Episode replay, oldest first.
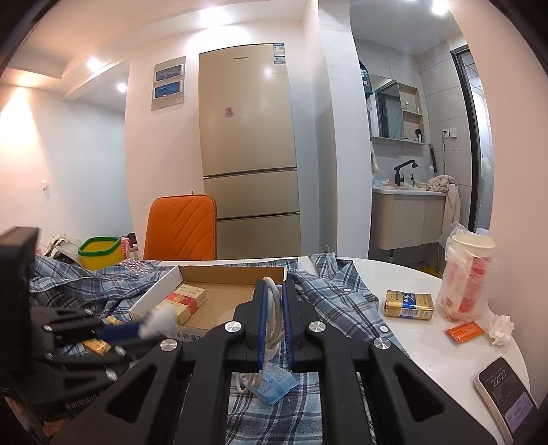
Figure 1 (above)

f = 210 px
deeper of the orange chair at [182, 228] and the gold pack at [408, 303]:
The orange chair.
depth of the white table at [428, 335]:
8.7 inches.
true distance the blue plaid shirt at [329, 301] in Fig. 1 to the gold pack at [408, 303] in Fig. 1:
5.3 inches.
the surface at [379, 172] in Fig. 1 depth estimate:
63.2 inches.
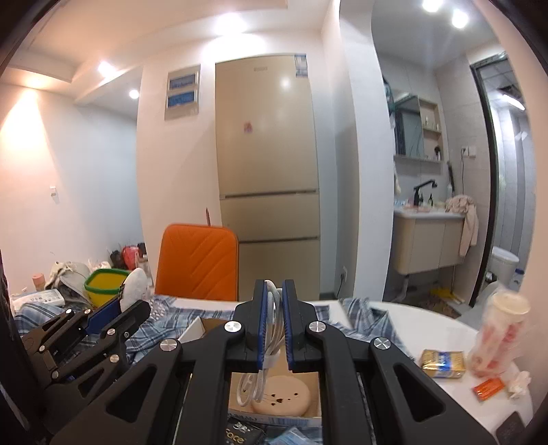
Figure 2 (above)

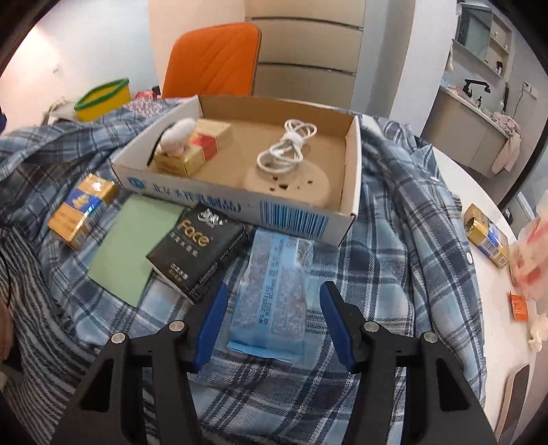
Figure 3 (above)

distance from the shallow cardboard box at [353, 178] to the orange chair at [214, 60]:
18.7 inches.
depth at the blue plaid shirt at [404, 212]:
6.7 inches.
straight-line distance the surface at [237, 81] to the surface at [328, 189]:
14.6 inches.
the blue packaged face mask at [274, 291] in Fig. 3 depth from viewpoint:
4.1 inches.
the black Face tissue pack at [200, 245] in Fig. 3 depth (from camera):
5.4 inches.
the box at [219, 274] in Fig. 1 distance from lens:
16.6 inches.
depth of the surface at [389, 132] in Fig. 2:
40.5 inches.
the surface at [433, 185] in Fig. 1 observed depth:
50.1 inches.
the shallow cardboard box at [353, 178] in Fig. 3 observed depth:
6.4 inches.
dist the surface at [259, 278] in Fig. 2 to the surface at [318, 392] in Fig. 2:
37.2 inches.
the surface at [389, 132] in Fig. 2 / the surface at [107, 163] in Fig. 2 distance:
134.3 inches.
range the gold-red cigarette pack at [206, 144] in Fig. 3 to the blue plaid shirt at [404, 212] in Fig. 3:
8.5 inches.
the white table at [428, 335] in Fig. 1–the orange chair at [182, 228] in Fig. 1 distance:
27.2 inches.
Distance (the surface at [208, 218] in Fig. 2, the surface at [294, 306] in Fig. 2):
59.7 inches.
